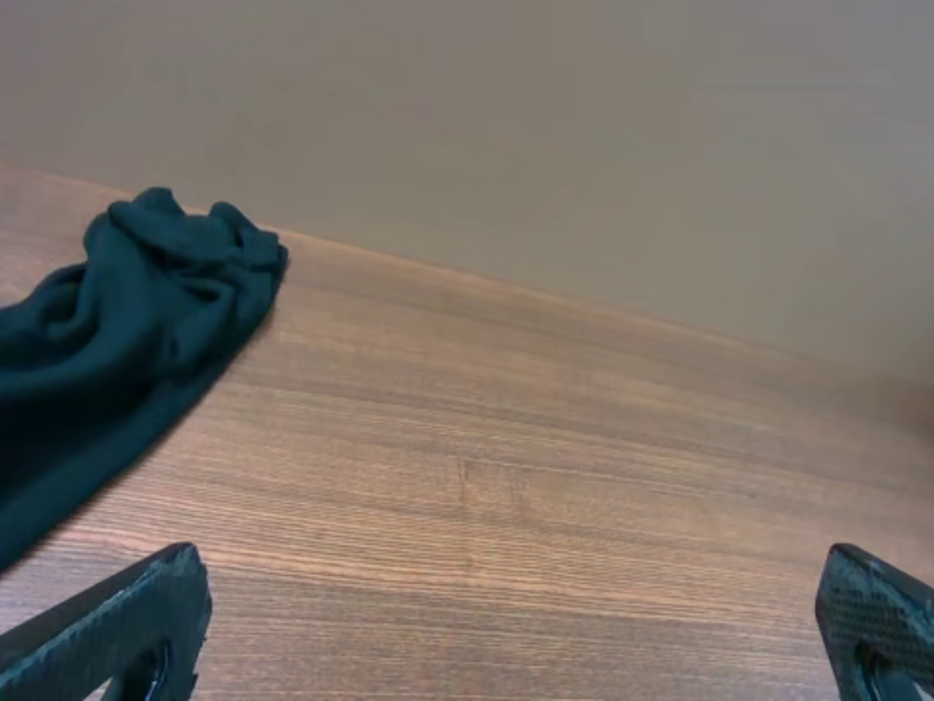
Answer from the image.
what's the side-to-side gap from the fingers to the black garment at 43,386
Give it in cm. left: 20.9
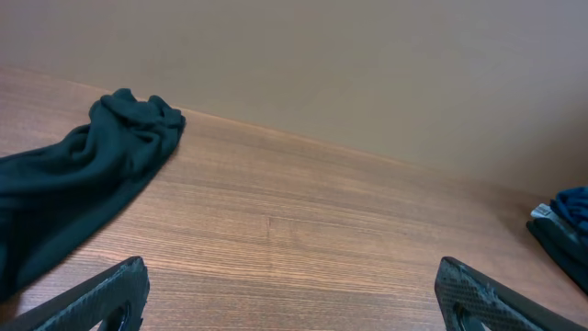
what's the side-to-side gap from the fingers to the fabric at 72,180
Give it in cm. left: 20.9
